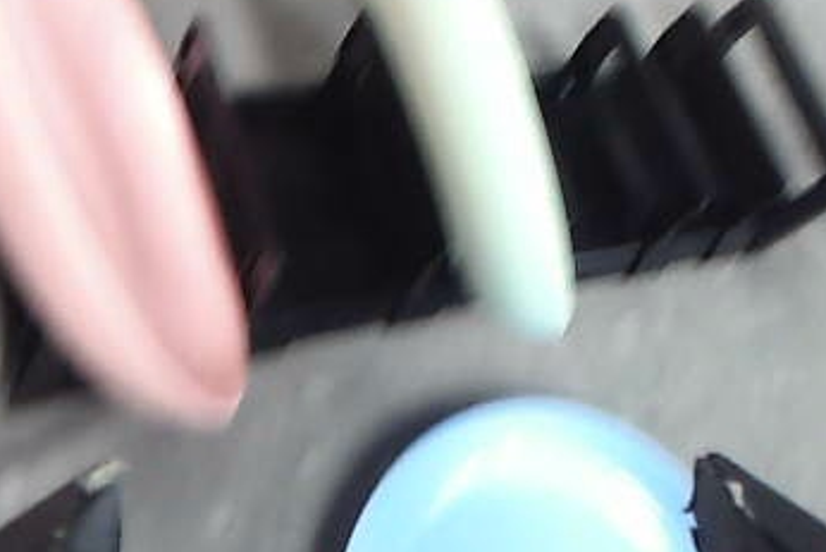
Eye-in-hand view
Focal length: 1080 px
### How far are the gripper fingertips from the pink plate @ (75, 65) (cm)?
The fingertips are 32.1 cm from the pink plate.

